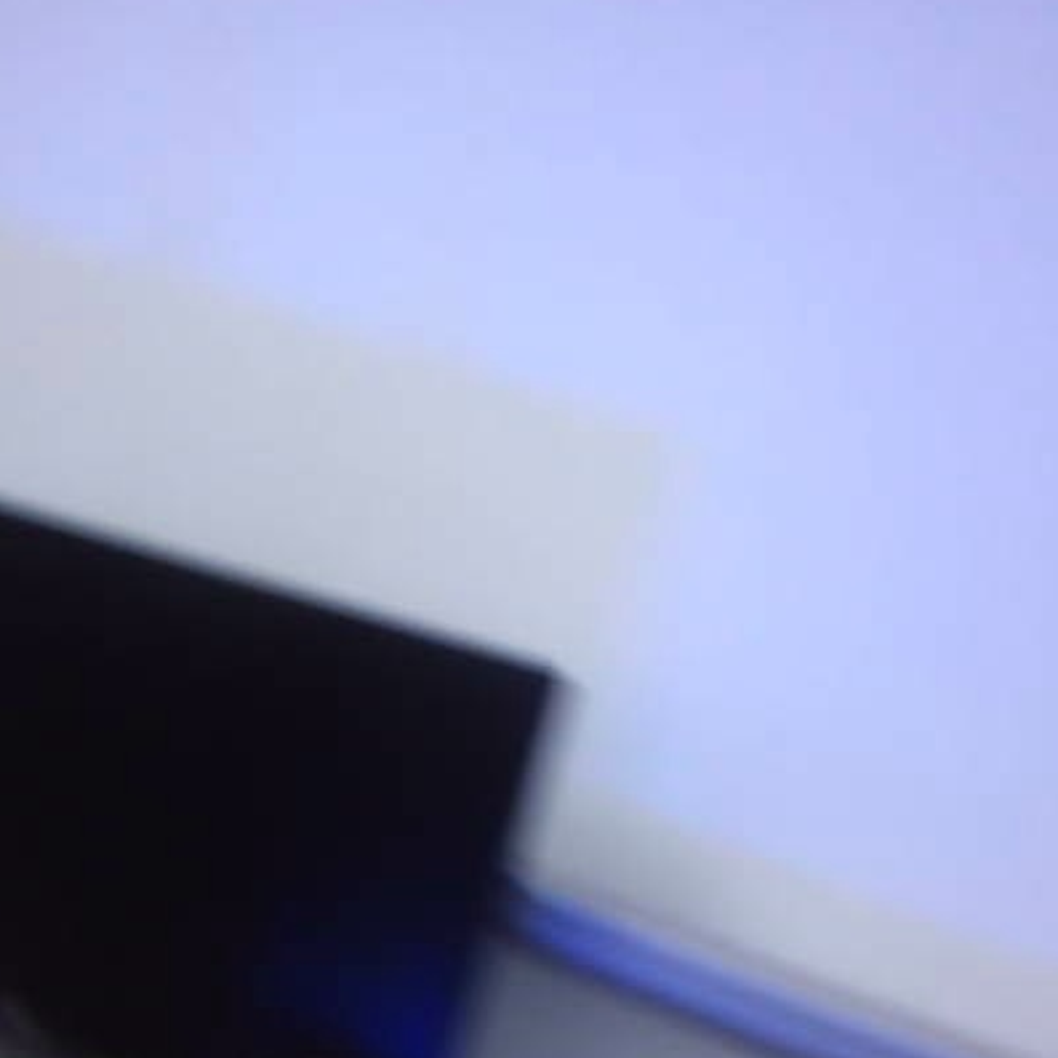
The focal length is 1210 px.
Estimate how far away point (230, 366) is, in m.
0.79
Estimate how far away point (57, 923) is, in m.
0.73
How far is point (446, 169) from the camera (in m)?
0.72
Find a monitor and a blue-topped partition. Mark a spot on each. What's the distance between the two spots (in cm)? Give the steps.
Monitor: pixel (129, 792), depth: about 70.4 cm
Blue-topped partition: pixel (835, 1032), depth: about 66.8 cm
Offset across the image: about 41.5 cm
Depth offset = 70.4 - 66.8 = 3.6 cm
Straight-line distance = sqrt(offset across the image^2 + depth offset^2) = sqrt(41.5^2 + 3.6^2) = 41.7 cm
